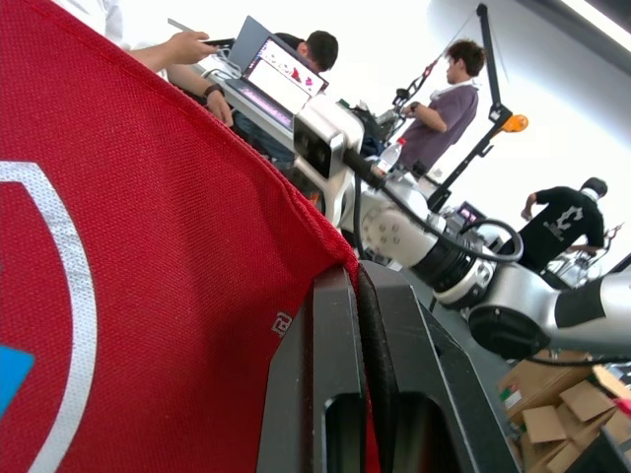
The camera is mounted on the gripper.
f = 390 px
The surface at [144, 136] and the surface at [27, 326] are 5 centimetres apart.
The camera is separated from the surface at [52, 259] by 9 centimetres.
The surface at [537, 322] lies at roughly 35 centimetres from the camera.
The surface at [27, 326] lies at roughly 9 centimetres from the camera.
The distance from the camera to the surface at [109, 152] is 10 centimetres.
